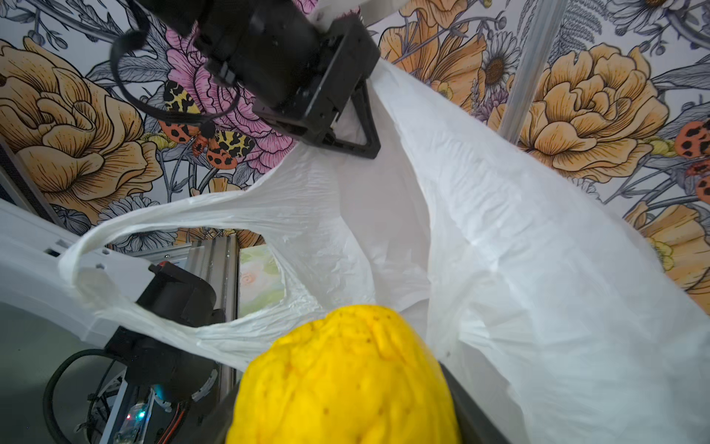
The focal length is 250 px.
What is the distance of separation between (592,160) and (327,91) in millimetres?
653

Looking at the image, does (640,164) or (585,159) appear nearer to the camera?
(640,164)

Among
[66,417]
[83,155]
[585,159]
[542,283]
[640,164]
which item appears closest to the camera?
[542,283]

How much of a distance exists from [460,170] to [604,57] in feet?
2.048

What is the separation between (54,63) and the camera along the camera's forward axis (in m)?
0.355

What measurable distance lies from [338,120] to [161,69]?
39.0cm

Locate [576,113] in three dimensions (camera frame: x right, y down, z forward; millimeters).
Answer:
(494, -246, 536)

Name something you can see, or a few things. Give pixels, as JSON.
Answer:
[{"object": "round yellow fruit", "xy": [346, 369]}]

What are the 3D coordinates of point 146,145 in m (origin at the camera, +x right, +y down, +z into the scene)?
(-0.353, -0.147, 0.436)

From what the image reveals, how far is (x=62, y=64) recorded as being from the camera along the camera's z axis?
35.7cm

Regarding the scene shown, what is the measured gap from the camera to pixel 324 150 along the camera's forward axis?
206 mm

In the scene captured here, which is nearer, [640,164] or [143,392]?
[143,392]

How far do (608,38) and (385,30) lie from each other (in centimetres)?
42.3

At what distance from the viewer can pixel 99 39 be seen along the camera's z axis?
14.01 inches

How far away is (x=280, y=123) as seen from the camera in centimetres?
18.4

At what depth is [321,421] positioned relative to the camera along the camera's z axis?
64mm

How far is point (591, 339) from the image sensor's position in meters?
0.090

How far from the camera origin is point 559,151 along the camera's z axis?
0.578 meters
